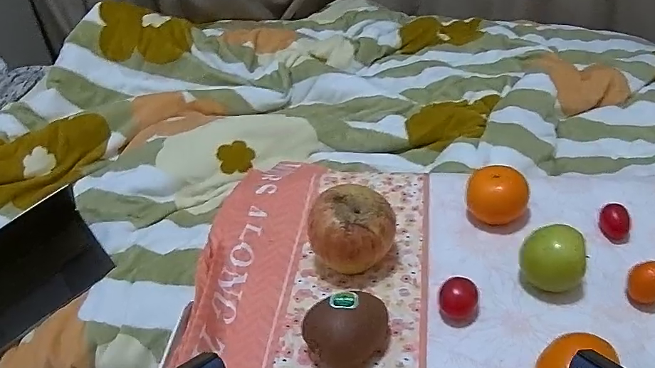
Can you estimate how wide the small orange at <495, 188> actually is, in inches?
2.2 in.
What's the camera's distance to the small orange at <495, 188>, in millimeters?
458 mm.
